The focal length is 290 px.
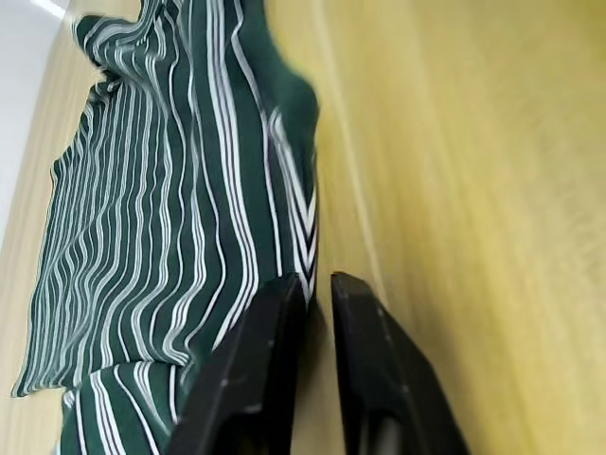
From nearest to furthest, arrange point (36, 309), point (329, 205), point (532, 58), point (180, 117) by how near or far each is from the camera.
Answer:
point (532, 58) → point (329, 205) → point (180, 117) → point (36, 309)

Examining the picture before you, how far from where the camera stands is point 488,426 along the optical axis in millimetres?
70

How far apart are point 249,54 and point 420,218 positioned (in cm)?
11.9

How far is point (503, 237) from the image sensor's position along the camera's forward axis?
0.242 ft

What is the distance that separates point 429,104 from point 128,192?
198mm

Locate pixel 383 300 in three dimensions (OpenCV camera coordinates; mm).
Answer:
(24, 17, 90)

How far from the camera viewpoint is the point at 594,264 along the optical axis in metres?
0.063

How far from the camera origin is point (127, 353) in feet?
0.458

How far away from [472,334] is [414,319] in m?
0.015

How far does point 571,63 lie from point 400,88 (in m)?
0.044

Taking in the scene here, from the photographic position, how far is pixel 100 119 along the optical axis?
0.293 metres

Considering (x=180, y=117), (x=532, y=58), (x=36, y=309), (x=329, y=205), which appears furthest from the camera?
(x=36, y=309)

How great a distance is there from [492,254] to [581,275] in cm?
1.8

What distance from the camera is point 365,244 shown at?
0.096 meters

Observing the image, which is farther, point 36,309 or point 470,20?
point 36,309

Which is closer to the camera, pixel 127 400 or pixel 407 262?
pixel 407 262

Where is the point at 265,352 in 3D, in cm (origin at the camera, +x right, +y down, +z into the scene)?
(-0.9, 2.2, 6.0)

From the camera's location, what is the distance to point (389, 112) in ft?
0.321

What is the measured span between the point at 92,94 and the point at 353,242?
38.2cm

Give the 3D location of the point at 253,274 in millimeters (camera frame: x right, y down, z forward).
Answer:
(-20, 10, 106)

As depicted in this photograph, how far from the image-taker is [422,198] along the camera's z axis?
0.286 ft

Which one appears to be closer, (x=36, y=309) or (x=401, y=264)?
(x=401, y=264)

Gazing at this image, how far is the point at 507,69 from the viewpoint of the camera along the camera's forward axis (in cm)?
7.8
